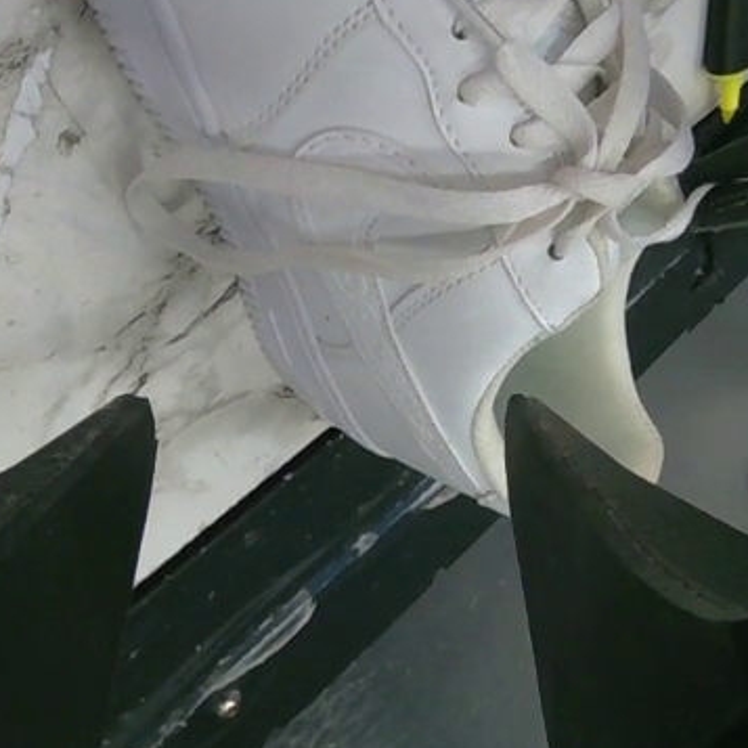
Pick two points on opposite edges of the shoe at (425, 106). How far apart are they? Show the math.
True size ~ 13.1 cm
Edges: (131, 188), (646, 46)
Size in pixels = sqrt((646 - 131)**2 + (188 - 46)**2) = 534 px
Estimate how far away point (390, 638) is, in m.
0.421
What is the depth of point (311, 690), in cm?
39.1
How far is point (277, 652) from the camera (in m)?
0.363
